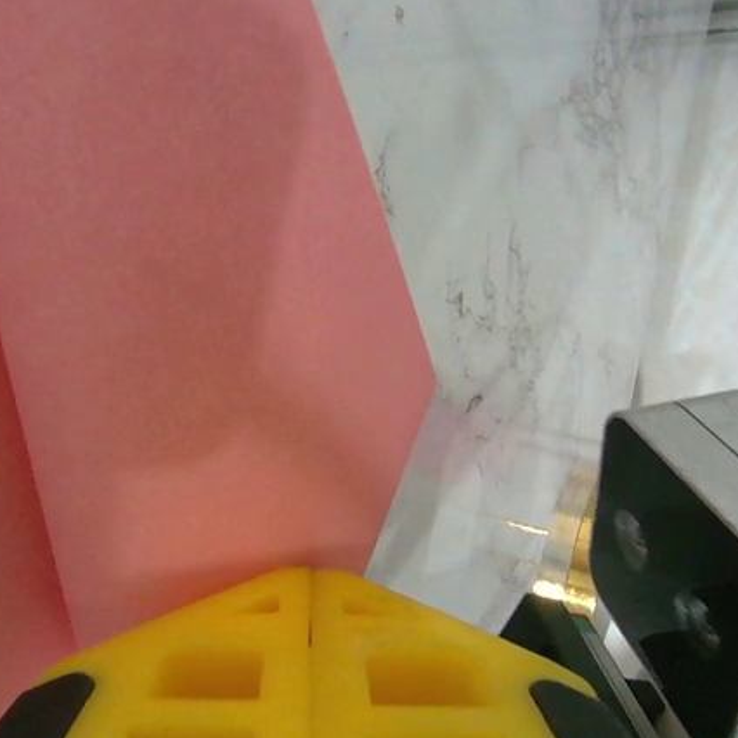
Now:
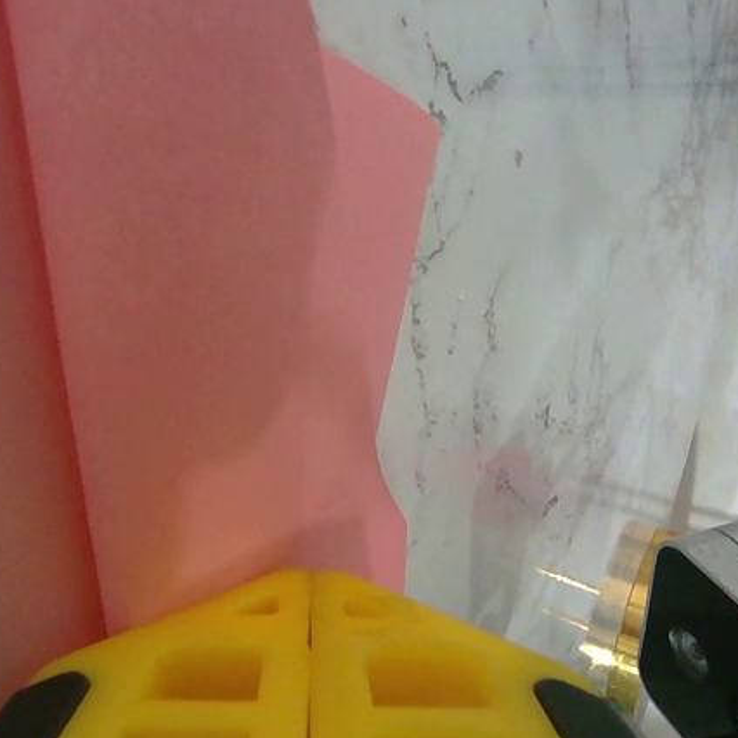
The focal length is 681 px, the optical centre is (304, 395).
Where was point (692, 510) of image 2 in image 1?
hidden
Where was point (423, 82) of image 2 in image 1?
out of view
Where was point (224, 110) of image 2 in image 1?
out of view
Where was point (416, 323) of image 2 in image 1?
hidden
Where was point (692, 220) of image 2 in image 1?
[612, 146]
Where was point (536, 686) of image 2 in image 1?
on the gripper
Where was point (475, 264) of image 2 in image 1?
[355, 114]
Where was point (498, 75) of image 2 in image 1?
out of view
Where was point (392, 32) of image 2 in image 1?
out of view
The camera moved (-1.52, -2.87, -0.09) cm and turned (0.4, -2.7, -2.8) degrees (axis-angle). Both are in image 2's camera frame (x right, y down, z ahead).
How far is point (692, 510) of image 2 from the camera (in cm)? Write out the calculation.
Match in image 1: hidden, so can't triangulate
Estimated depth ≈ 61.1 cm
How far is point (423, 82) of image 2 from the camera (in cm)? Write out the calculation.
Match in image 1: out of view, so can't triangulate
Estimated depth ≈ 10.7 cm
